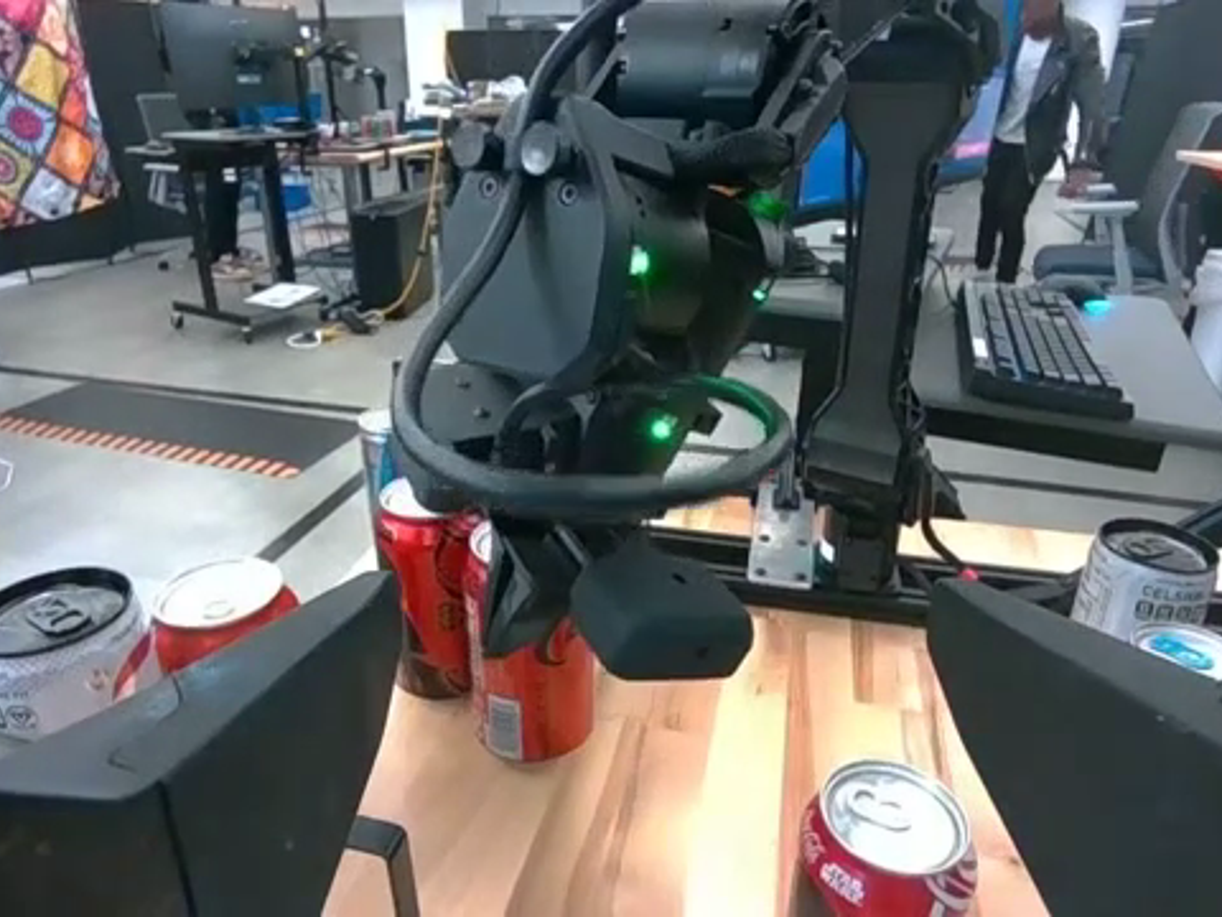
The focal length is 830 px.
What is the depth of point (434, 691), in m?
0.466
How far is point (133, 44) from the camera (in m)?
4.975
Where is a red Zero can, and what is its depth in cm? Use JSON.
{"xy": [887, 857], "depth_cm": 29.3}
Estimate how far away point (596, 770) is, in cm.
49.0
